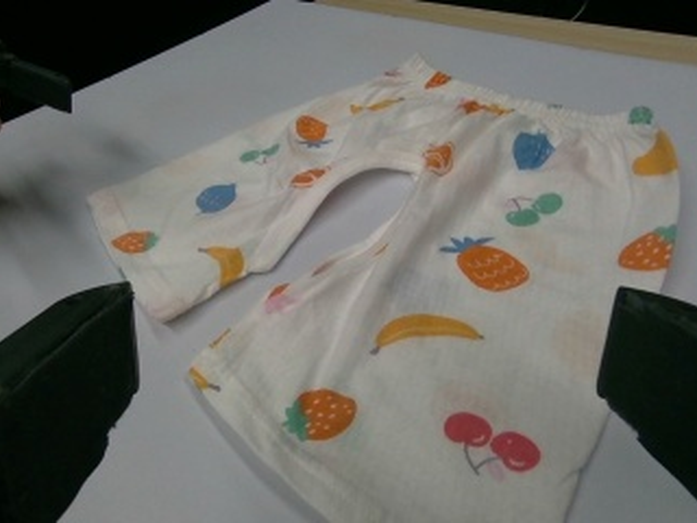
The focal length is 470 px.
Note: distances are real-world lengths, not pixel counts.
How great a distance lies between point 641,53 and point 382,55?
0.708ft

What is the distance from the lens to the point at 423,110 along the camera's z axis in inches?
13.15

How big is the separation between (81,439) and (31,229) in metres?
0.321

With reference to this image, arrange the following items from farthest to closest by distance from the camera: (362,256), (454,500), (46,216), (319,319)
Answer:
1. (46,216)
2. (362,256)
3. (319,319)
4. (454,500)

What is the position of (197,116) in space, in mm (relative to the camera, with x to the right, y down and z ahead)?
(-133, -127, 408)

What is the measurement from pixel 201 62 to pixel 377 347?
421mm

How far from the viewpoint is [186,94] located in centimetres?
44.4

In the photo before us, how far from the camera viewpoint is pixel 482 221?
0.257 m

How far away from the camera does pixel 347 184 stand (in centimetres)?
30.0

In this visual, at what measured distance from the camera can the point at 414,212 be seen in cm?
25.1

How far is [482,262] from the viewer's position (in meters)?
0.235

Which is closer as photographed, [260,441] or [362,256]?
[260,441]

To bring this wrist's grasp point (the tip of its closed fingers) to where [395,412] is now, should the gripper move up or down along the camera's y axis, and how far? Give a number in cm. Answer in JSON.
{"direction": "down", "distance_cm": 5.1}

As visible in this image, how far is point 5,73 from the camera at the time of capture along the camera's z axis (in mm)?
299

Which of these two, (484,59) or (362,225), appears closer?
(362,225)

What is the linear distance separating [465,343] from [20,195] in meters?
0.359

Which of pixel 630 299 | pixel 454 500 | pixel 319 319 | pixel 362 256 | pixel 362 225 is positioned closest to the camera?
pixel 630 299

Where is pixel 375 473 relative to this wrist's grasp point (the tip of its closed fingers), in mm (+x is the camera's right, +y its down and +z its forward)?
(8, 68, 59)

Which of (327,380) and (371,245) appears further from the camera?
(371,245)

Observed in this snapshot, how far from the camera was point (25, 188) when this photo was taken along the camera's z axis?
36.6 cm

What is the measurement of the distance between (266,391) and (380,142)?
17.2cm

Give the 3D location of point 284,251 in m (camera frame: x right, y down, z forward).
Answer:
(-0.036, -0.005, 0.261)

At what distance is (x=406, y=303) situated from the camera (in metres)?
0.222

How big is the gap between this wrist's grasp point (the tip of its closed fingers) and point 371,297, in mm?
113

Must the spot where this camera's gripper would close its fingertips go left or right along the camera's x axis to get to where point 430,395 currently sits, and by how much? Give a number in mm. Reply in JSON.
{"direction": "right", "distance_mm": 31}

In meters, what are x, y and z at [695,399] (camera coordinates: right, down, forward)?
(0.052, 0.021, 0.074)

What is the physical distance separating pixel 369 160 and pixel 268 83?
0.192 meters
